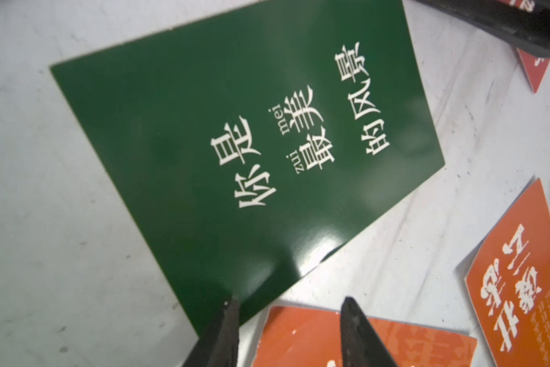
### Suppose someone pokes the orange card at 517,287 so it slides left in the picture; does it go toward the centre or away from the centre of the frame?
toward the centre

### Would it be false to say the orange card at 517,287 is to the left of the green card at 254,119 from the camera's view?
yes

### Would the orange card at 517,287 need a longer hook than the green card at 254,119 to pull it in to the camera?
yes

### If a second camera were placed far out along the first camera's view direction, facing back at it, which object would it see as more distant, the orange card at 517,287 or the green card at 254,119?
the green card

